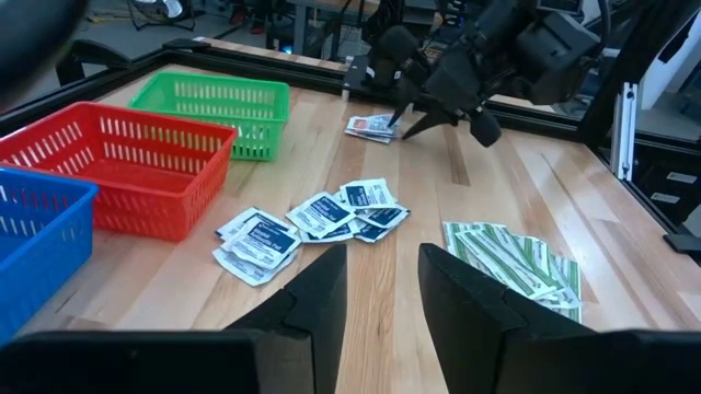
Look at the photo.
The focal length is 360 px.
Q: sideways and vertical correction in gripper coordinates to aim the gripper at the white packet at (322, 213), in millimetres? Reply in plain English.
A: You'd move 39 mm to the left and 70 mm down.
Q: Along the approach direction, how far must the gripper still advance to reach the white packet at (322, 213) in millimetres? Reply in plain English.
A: Close to 211 mm.
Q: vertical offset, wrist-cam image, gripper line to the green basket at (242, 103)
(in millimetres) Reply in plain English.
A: A correction of 18 mm up.
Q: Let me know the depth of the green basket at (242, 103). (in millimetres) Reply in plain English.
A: 451 mm or so.
